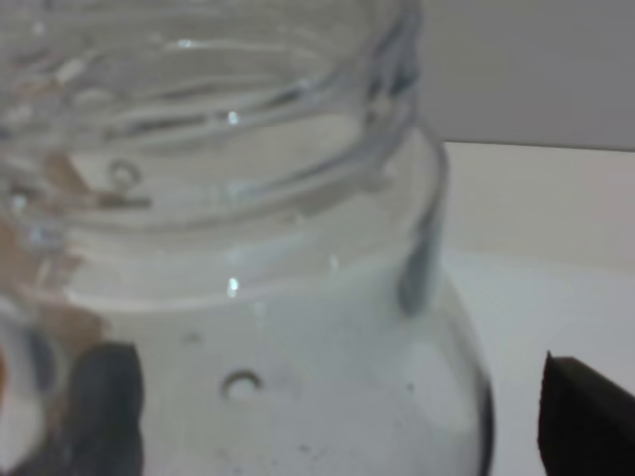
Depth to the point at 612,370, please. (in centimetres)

27.9

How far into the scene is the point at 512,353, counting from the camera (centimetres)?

29.0

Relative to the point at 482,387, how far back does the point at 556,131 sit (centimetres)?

13.0

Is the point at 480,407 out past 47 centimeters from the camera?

nope

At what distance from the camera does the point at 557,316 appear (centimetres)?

31.0

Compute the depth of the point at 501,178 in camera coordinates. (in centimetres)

39.8

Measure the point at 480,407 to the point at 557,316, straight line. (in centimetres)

7.4

